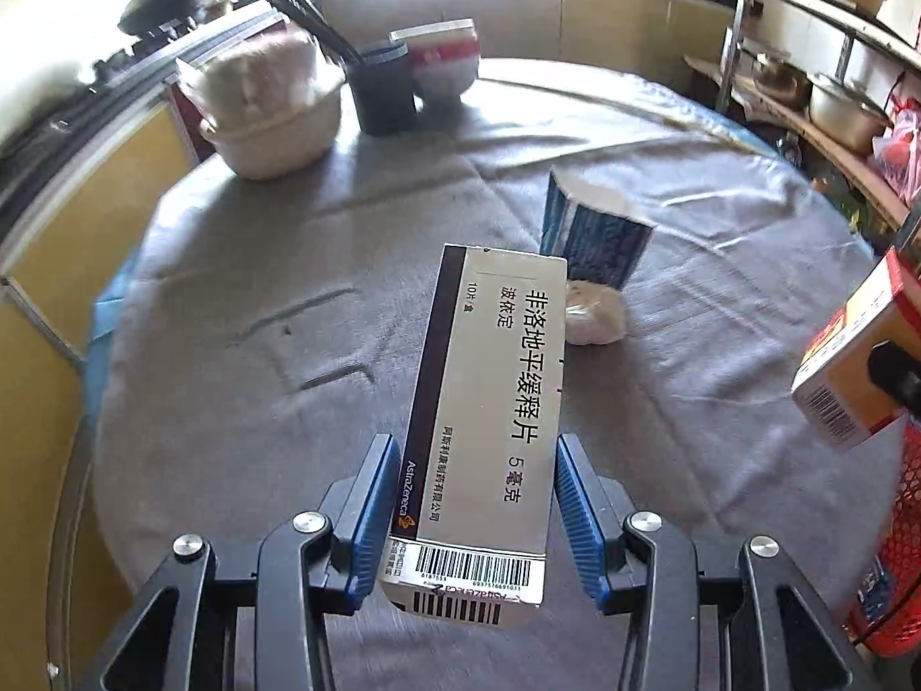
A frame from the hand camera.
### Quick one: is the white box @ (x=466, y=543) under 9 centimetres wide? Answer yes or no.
yes

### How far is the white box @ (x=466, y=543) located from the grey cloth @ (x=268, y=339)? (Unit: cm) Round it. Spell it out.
twenty-three centimetres

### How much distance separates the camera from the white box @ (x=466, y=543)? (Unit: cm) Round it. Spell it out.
ten centimetres

